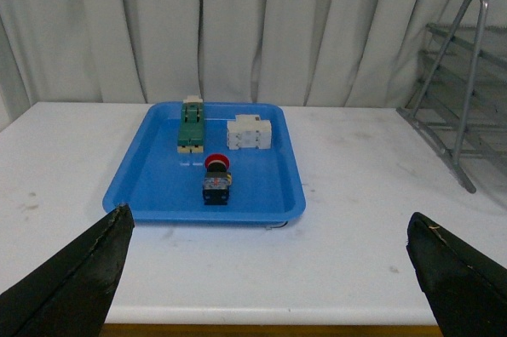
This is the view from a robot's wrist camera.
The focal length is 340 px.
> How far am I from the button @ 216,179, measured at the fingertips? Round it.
About 15 in.
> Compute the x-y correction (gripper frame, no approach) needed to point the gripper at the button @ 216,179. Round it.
Left by 1 in / down by 9 in.
